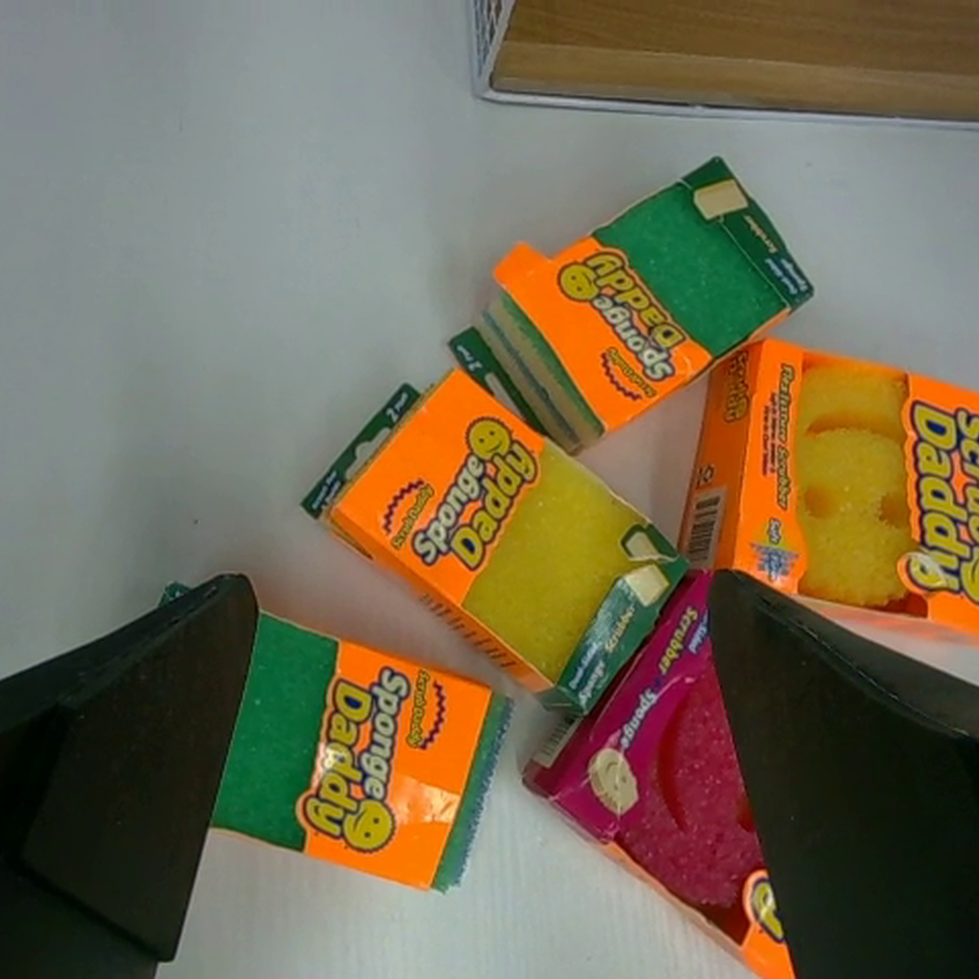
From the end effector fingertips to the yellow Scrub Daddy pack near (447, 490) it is 136 mm.
